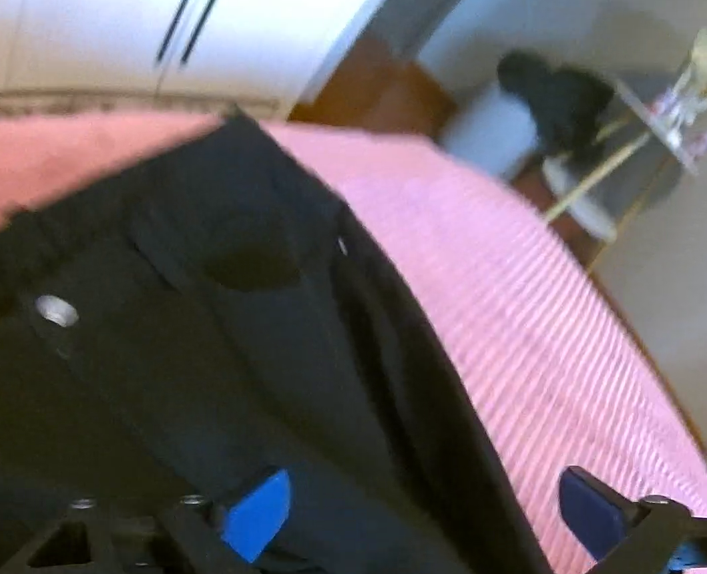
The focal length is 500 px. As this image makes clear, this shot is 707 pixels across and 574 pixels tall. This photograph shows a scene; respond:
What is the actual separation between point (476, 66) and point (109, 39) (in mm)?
1808

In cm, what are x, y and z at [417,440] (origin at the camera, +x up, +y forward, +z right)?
(-8.9, 28.4, 3.7)

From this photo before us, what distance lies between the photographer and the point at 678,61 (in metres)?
1.593

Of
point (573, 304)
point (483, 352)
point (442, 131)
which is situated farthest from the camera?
point (442, 131)

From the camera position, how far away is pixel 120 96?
1148mm

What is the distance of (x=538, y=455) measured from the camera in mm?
373

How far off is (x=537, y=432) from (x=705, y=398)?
5.562 feet

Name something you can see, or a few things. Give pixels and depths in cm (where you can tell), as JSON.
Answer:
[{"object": "black pants", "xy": [167, 352]}, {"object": "metal waist button", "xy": [57, 314]}, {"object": "pink ribbed bedspread", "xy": [521, 326], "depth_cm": 47.8}]

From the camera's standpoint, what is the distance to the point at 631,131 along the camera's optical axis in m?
1.494

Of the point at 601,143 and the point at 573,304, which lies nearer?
the point at 573,304

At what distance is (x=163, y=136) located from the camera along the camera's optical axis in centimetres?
38.8

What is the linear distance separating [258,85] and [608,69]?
4.765 ft

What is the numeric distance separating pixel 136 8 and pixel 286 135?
86.7 centimetres

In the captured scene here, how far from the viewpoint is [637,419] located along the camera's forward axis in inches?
19.47

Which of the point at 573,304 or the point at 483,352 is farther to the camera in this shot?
the point at 573,304

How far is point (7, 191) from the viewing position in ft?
0.885

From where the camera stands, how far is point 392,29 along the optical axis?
2645 millimetres

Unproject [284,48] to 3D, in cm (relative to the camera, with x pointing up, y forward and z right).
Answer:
(68.2, 131.8, -20.9)
